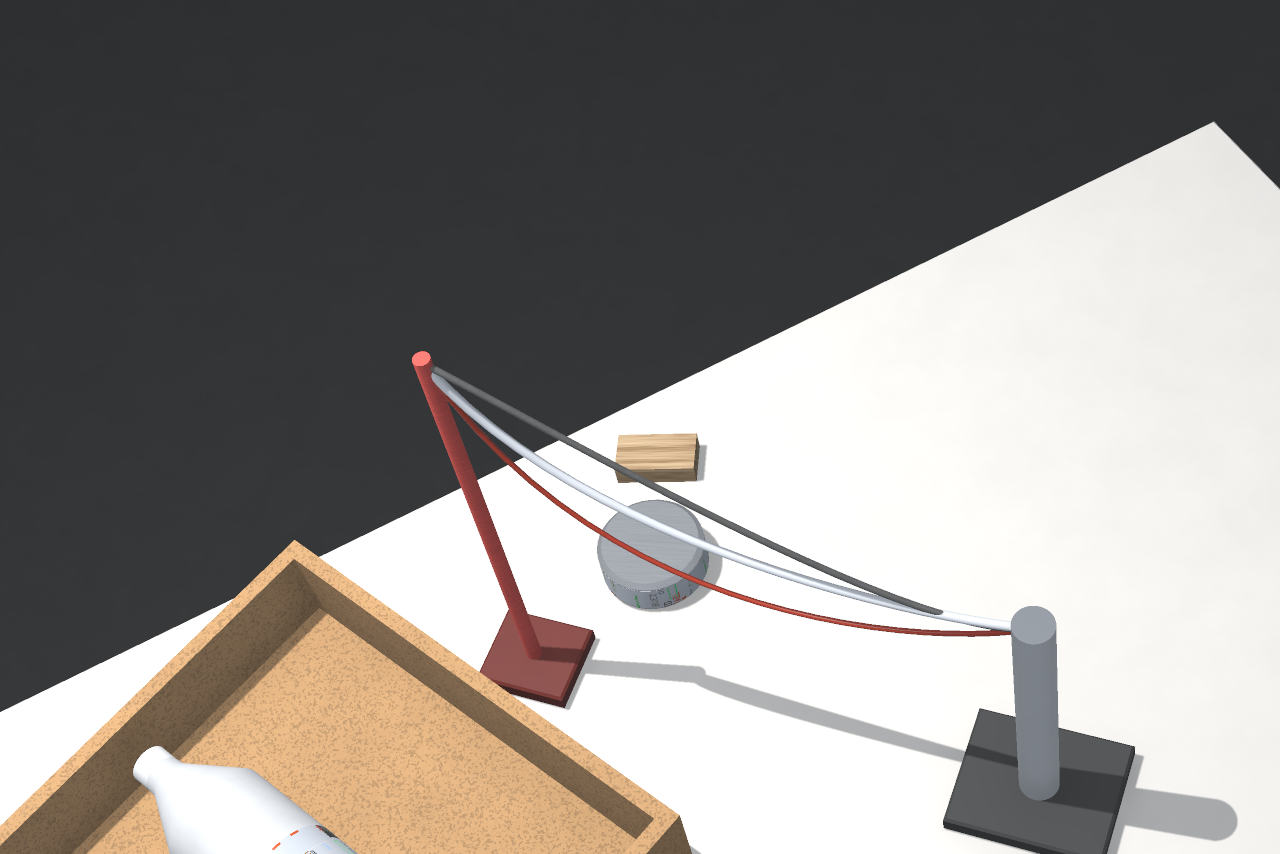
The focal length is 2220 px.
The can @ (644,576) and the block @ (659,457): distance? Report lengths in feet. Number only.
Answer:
0.4
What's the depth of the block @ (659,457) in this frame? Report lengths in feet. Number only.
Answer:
5.9
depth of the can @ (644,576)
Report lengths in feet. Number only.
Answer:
5.6
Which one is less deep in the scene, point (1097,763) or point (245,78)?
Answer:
point (1097,763)
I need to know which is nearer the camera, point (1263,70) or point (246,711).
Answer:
point (246,711)
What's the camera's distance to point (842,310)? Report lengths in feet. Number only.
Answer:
6.2
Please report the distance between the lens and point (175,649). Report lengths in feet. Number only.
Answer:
5.9
